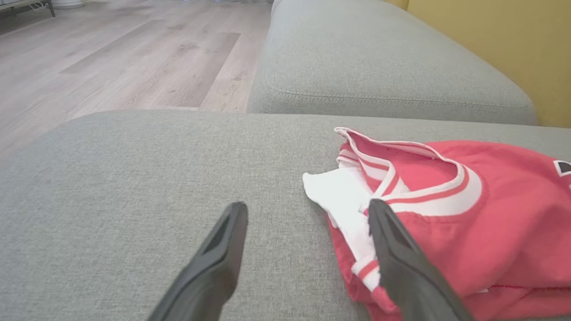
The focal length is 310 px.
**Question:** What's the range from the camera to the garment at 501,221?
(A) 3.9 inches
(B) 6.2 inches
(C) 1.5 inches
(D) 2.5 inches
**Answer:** (B) 6.2 inches

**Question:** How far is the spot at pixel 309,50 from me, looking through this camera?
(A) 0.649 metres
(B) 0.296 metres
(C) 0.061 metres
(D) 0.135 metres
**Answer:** (A) 0.649 metres

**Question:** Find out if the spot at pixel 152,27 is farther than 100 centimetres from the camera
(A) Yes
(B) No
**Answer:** (A) Yes

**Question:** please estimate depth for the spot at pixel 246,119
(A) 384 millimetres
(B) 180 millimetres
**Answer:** (A) 384 millimetres

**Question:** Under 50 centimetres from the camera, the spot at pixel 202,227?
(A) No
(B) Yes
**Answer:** (B) Yes

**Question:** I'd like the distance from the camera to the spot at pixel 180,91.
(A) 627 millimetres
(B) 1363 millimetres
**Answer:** (B) 1363 millimetres

